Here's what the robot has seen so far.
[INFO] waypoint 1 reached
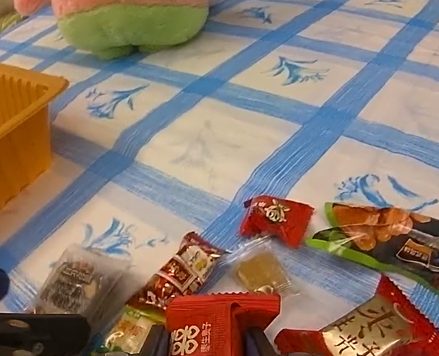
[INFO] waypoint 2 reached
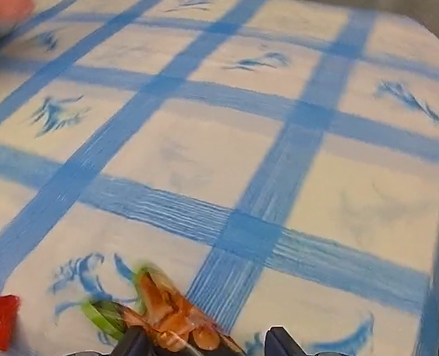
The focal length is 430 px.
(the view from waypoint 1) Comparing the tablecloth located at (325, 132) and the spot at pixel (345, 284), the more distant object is the tablecloth located at (325, 132).
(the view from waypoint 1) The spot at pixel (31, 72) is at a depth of 13 inches.
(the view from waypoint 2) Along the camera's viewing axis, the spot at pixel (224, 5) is 17 inches out.
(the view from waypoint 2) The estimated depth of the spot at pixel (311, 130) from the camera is 11 inches.
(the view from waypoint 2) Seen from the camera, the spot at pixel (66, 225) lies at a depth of 9 inches.
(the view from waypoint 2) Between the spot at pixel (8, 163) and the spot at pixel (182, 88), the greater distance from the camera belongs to the spot at pixel (182, 88).
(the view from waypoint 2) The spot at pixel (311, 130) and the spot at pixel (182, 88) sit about 4 inches from each other.
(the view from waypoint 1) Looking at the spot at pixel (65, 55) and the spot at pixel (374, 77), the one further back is the spot at pixel (65, 55).
